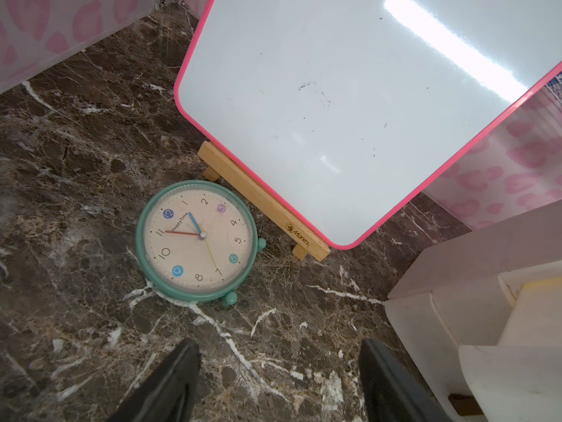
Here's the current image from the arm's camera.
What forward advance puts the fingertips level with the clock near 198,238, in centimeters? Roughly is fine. 15 centimeters
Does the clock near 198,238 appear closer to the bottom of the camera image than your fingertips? no
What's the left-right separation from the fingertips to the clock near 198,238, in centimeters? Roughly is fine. 9 centimeters to the left
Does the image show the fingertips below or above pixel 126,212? below
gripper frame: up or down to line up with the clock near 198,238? down
